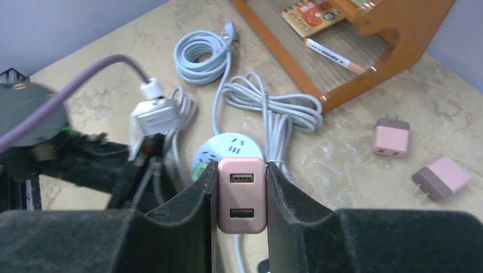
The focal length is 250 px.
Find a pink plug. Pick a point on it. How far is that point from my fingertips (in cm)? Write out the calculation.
Where the fingertips would meet: pixel (243, 165), depth ≈ 15.0 cm
Pink plug: pixel (242, 186), depth ≈ 12.1 cm
Ahead = object depth − fingertip depth = 12.1 − 15.0 = -2.9 cm
Right of the fingertips ≈ 0.0 cm
Down from the fingertips ≈ 0.7 cm
Straight-line distance = √(ahead² + right² + down²) = √((-2.9)² + 0.0² + 0.7²) = 3.0 cm
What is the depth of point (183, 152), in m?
0.42
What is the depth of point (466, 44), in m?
0.35
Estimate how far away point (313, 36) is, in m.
0.45
